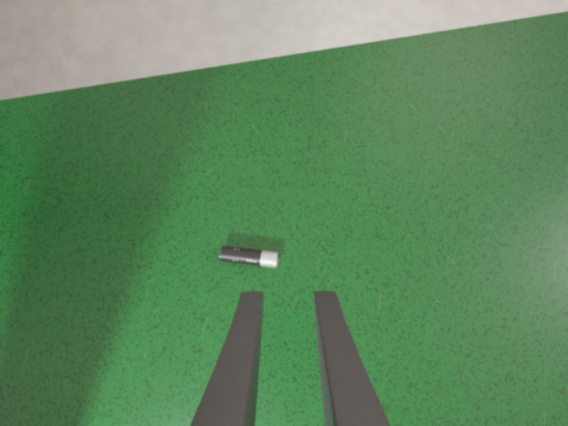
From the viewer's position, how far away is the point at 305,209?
442 mm

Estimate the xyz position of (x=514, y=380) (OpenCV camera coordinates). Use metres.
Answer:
(0.248, 0.180, 0.392)

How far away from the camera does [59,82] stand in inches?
47.97

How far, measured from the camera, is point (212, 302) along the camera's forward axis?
41.9 cm

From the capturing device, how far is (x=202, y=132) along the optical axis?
469 millimetres

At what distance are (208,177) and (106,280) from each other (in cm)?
17.1

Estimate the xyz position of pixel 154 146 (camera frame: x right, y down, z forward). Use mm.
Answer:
(-165, -85, 466)

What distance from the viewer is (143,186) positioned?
454 millimetres

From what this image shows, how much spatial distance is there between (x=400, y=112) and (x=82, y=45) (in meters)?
1.23

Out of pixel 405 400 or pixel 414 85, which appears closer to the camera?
pixel 405 400

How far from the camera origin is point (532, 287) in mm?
414

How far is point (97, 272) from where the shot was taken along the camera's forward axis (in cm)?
43.1

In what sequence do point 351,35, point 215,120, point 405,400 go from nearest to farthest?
point 405,400, point 215,120, point 351,35

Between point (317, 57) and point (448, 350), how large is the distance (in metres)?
0.40

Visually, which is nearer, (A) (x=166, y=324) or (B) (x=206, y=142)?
(A) (x=166, y=324)

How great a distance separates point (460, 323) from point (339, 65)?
13.88 inches

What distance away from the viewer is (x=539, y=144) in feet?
1.49

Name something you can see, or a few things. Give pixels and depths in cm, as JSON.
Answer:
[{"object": "battery", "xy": [248, 256], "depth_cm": 41.2}]
